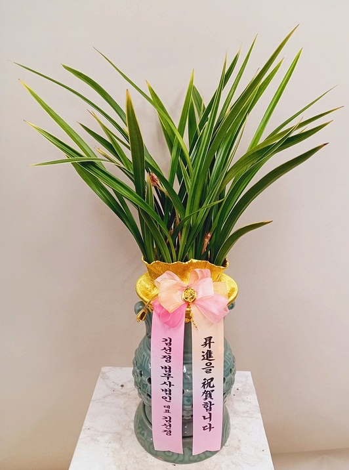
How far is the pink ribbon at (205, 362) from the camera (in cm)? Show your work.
Edge pixels: (201, 268), (193, 455)
True span ≈ 27.2 cm
Apparent span = √((201 - 193)² + (455 - 268)²) = 187 px
Focal length ≈ 340 px
Distance from the camera = focal length · true span / apparent span = 340 · 27.2 / 187 = 49.5 cm
